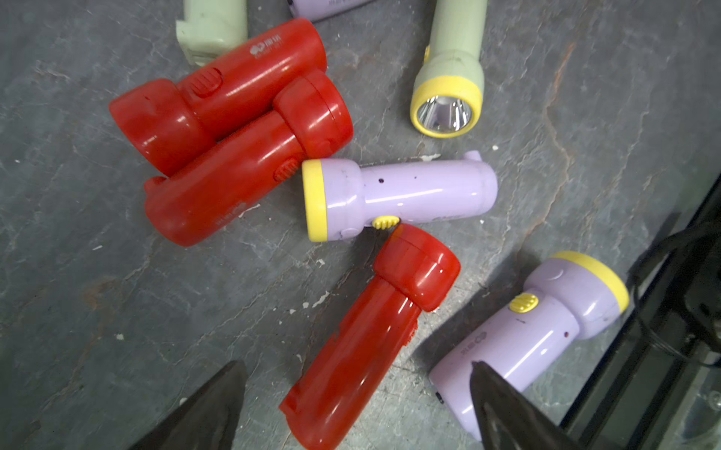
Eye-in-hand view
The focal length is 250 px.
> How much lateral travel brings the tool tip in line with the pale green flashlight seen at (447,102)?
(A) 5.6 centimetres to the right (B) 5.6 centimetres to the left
A
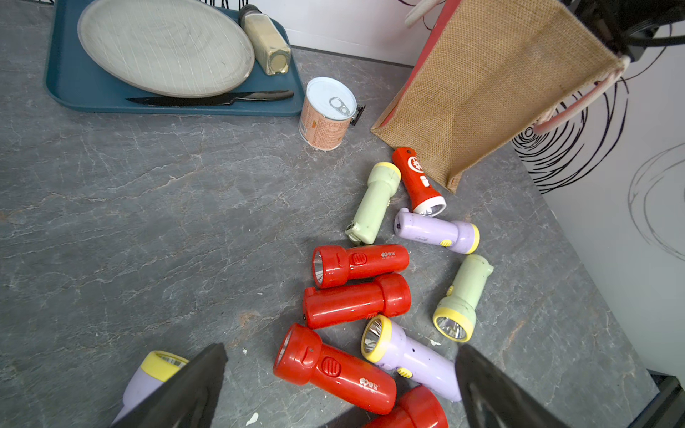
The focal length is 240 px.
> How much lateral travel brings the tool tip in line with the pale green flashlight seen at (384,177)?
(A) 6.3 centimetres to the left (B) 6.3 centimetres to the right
B
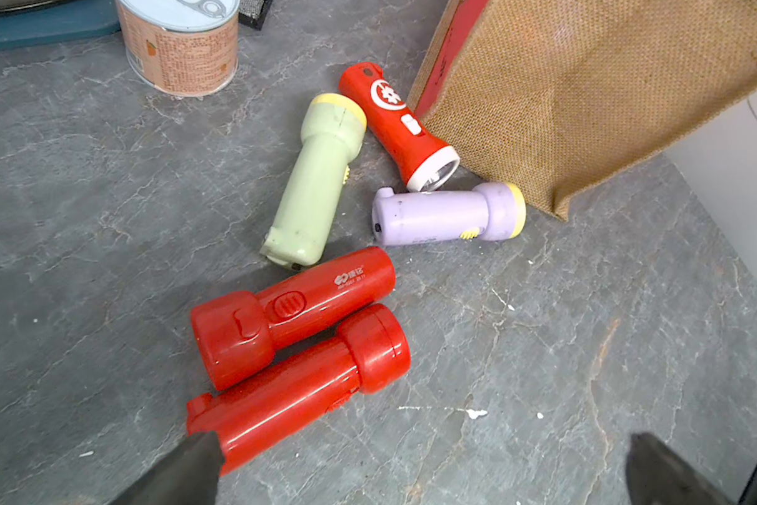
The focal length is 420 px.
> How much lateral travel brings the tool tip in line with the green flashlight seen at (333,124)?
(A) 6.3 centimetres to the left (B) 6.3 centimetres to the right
A
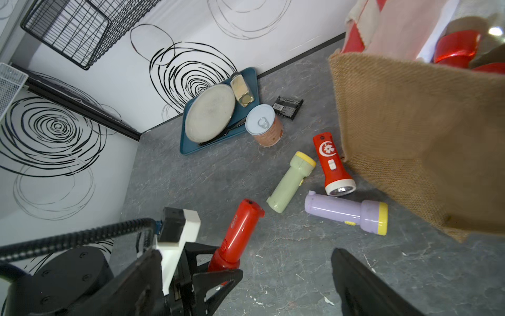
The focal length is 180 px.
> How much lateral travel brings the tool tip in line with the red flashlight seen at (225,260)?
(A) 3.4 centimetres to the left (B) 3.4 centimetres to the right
A
